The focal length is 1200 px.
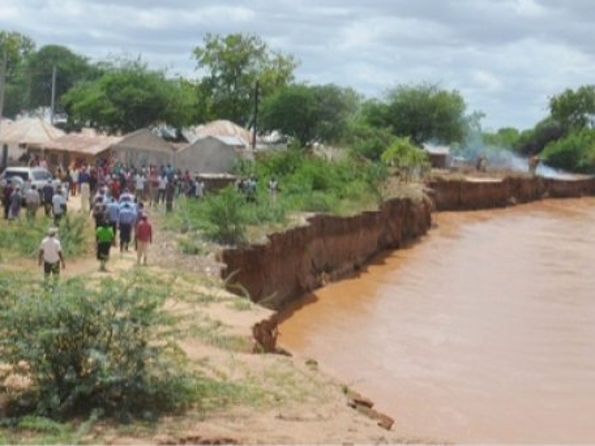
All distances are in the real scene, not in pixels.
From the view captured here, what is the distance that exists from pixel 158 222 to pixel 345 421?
19.1 metres

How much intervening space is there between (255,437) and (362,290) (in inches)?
858

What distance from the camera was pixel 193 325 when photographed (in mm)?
14952

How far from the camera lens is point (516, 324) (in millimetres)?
28597

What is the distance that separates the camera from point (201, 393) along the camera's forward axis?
12.7m

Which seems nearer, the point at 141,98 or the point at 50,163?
the point at 50,163

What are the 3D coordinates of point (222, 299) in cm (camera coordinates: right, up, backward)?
(-125, -127, -1995)

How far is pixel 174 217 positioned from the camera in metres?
30.8

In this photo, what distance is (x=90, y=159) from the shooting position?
1827 inches

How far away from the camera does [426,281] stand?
35370 millimetres

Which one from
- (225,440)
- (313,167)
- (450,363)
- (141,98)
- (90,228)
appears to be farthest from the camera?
(141,98)

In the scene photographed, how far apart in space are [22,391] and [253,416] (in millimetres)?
2557

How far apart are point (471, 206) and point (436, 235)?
16350 millimetres

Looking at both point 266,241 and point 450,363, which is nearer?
point 450,363

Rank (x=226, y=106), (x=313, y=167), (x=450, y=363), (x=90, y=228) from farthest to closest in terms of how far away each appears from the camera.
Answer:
(x=226, y=106)
(x=313, y=167)
(x=90, y=228)
(x=450, y=363)

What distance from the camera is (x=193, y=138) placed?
61.0 m

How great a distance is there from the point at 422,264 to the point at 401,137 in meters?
32.0

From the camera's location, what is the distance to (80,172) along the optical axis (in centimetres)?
3730

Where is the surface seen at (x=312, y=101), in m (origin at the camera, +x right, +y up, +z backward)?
(0.79, 6.51, -64.20)

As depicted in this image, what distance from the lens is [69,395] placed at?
12159 millimetres

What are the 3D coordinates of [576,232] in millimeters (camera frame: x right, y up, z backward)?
(12693, -447, -55947)

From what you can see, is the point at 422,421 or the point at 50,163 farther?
the point at 50,163

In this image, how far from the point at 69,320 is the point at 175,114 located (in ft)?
167
